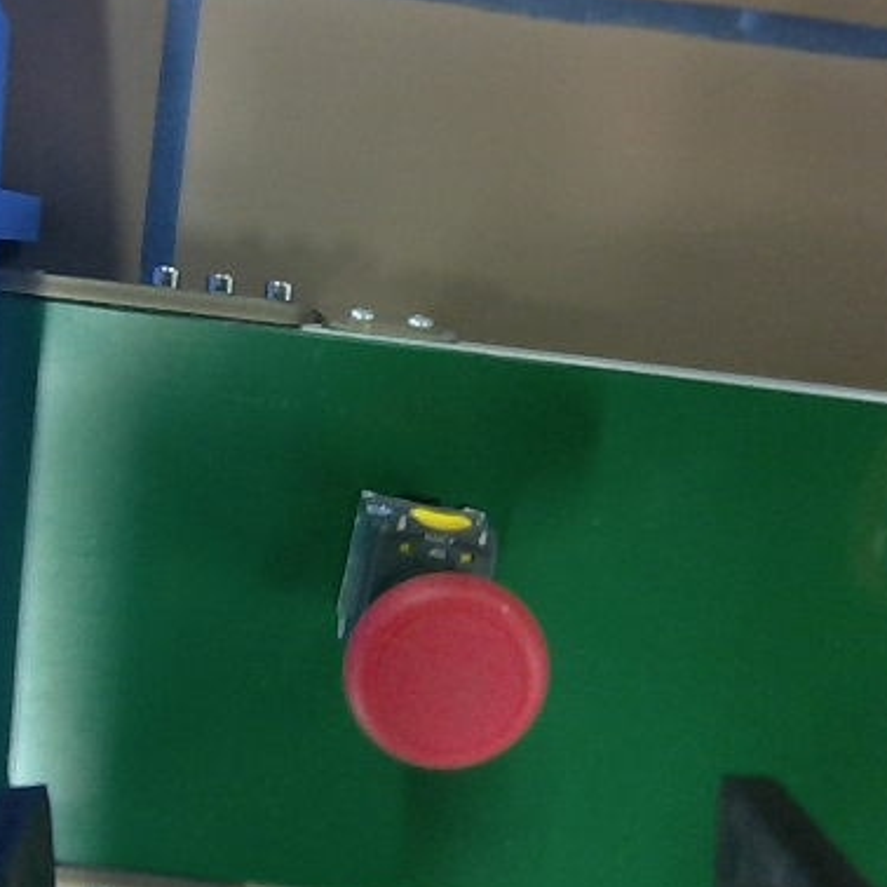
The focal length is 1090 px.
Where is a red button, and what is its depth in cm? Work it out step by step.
Location: (449, 658)
Edge pixels: (346, 671), (547, 671)
Apparent span = 547 - 346 = 201 px
Actual span ~ 4.2 cm
Distance = focal length * actual span / apparent span = 1090 * 4.2 / 201 = 22.8 cm
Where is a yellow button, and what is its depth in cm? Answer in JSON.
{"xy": [437, 519], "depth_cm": 26.3}
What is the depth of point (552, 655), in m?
0.277
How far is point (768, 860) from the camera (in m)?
0.128
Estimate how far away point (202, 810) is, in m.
0.282
